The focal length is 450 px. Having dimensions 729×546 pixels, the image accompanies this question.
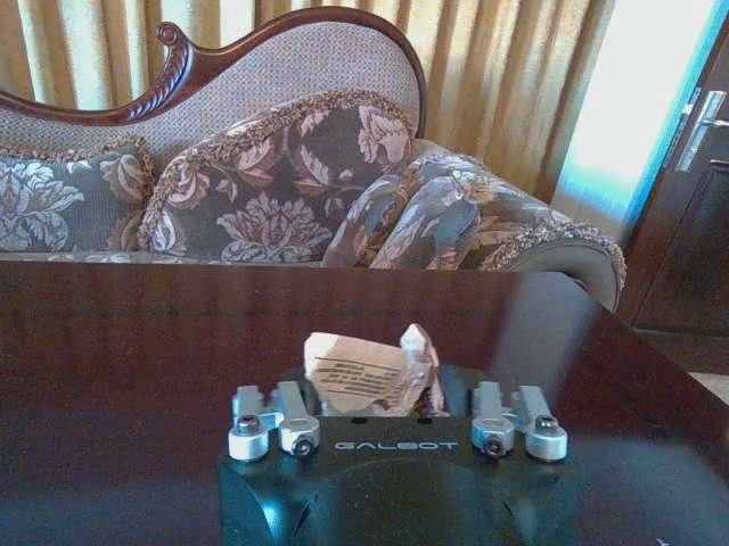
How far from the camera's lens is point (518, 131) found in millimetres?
2242

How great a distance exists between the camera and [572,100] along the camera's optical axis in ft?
7.153

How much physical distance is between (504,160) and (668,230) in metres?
0.966

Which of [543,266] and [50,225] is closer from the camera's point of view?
[543,266]

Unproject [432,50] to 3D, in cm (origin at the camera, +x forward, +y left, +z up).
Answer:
(196.6, -32.1, 100.1)

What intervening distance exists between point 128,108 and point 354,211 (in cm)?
80.6

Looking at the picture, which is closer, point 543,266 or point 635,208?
point 543,266

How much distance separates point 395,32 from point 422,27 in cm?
61.5

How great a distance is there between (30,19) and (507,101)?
198.6cm

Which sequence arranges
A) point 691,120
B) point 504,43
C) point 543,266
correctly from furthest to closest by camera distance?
point 504,43 → point 691,120 → point 543,266

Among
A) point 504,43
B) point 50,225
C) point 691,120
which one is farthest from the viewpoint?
point 504,43

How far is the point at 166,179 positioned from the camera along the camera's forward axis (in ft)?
3.864

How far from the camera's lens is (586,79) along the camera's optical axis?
2.132 m

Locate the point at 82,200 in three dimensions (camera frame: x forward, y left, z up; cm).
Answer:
(115.0, 72.1, 19.6)

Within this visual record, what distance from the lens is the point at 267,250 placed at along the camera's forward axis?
1237 mm

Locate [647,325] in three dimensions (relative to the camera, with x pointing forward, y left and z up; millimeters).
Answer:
(1666, -1084, -189)

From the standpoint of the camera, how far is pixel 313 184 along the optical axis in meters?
1.240

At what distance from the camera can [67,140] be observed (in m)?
1.251

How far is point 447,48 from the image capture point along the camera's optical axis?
197.8cm

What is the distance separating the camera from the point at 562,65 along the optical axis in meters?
2.108

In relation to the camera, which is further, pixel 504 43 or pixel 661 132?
pixel 504 43

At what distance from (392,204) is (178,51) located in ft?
2.836

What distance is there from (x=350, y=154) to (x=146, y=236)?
0.601 m
